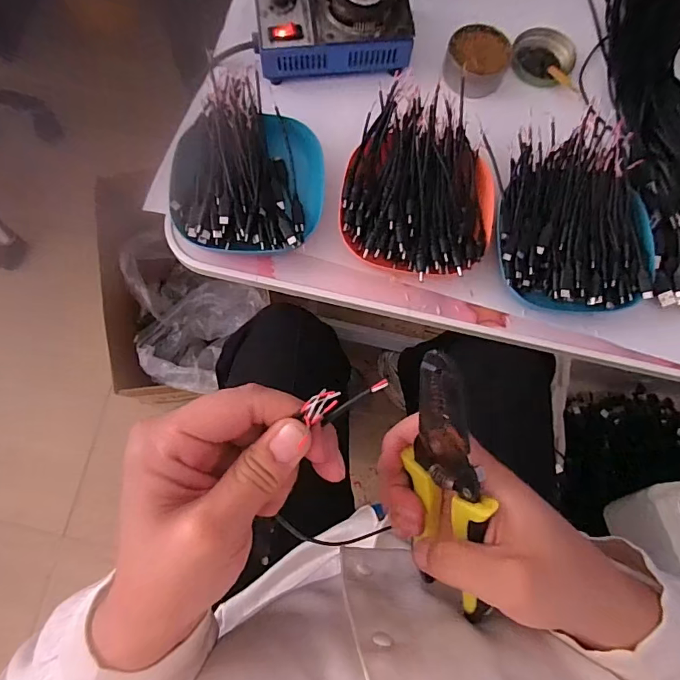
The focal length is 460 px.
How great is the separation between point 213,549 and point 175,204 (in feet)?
1.110

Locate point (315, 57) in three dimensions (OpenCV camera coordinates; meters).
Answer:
(-0.024, -0.273, 0.474)

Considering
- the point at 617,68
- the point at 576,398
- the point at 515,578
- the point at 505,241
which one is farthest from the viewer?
the point at 576,398

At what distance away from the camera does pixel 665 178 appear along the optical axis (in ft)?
1.496

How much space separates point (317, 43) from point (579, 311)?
35.4 centimetres

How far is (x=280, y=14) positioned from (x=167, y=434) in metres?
0.465

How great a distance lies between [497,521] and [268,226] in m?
0.309

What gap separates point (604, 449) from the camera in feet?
2.460

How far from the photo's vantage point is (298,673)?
225 mm

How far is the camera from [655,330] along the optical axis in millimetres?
441

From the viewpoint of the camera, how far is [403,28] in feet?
1.577

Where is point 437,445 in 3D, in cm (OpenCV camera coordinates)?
(4.6, 5.0, 21.5)

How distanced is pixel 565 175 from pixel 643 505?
1.331 ft

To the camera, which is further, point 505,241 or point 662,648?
point 505,241

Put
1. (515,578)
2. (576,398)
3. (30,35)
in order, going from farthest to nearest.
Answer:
1. (30,35)
2. (576,398)
3. (515,578)

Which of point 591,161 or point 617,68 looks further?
point 617,68

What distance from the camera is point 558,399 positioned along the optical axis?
0.773m

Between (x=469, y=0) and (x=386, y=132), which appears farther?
(x=469, y=0)

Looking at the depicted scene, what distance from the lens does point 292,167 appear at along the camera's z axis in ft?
1.507

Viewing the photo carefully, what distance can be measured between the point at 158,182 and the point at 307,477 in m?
0.322

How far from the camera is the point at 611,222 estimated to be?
435 mm

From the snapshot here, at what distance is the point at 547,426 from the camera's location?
0.506 m

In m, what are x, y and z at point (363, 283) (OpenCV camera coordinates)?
(0.022, -0.052, 0.449)
